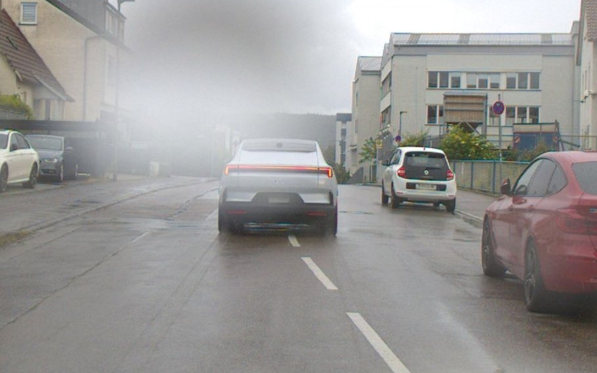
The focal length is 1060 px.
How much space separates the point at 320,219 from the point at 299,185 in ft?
2.03

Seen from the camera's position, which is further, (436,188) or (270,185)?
(436,188)

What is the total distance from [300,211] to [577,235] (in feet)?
24.5

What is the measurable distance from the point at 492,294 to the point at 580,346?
8.51ft

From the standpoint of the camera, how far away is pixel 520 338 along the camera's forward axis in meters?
8.68

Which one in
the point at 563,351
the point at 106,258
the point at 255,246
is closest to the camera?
the point at 563,351

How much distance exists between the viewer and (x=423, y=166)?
27222 mm

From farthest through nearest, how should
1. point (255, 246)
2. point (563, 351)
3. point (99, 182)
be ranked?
point (99, 182)
point (255, 246)
point (563, 351)

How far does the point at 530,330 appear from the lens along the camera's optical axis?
905cm

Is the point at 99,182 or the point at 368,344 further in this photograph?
the point at 99,182

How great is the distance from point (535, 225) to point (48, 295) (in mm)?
4751

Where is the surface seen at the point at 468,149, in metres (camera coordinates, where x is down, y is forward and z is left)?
(-1.52, 45.22, -7.22)

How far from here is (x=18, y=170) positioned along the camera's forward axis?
26224 millimetres

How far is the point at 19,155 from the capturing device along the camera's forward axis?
2640cm

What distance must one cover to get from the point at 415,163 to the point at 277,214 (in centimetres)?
1163

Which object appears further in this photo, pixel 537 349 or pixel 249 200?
pixel 249 200

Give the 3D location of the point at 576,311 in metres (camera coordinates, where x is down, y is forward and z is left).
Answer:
(1.08, 9.74, -2.52)

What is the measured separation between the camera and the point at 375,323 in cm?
879

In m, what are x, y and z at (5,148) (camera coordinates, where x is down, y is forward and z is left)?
(-0.88, 25.79, 7.18)

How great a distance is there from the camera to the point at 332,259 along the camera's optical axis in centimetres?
1340

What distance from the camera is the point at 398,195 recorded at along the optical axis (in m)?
27.2

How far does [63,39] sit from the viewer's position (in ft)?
177

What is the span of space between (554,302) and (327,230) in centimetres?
761
